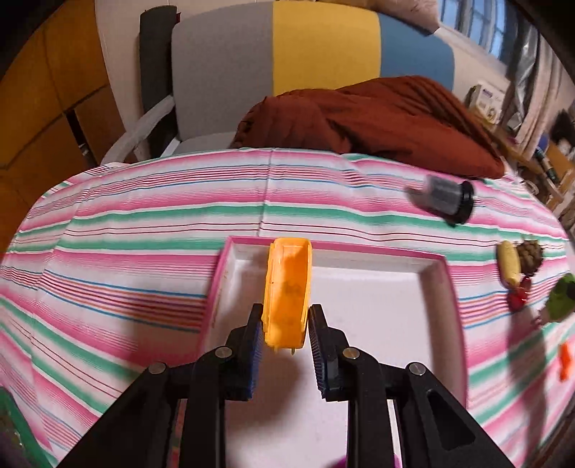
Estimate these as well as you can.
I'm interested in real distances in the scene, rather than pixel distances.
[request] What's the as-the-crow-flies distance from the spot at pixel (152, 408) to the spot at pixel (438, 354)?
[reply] 19.0 centimeters
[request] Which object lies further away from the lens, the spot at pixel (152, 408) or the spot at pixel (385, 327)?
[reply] The spot at pixel (385, 327)
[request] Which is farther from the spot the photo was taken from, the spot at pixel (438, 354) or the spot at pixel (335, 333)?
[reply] The spot at pixel (438, 354)
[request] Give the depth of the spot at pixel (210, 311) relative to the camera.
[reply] 13.6 centimeters
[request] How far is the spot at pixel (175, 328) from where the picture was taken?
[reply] 15.5 centimeters
